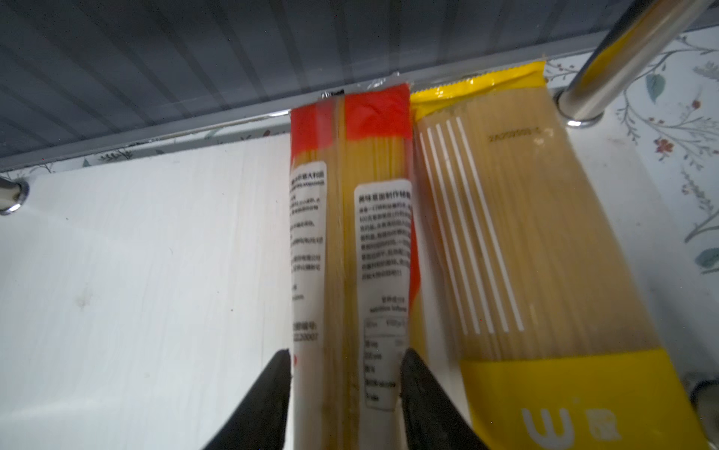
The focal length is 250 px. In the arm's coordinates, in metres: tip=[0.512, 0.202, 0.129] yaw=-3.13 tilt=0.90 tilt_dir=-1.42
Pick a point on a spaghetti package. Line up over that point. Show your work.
Spaghetti package: at (570, 377)
Spot straight below the gripper: (351, 360)
Offset right in the image ≈ 0.087 m
Offset up in the image ≈ -0.006 m
Image right, in the arm's axes = (cos(yaw), sin(yaw)) = (cos(-3.13), sin(-3.13)) = (-1.000, -0.012)
Image up, in the arm's axes = (-sin(yaw), cos(yaw)) = (0.012, -1.000)
Move = offset right * image right + offset up * image up = 0.087 * (-1.000, -0.012) + (-0.006) * (0.012, -1.000) = (-0.087, 0.005) m
New position = tip + move = (0.512, 0.202) + (-0.087, 0.005) = (0.425, 0.207) m
Length of the move = sqrt((-0.087)^2 + 0.005^2) = 0.087 m
Lined up already (within 0.02 m)? 0.087 >= 0.02, so no
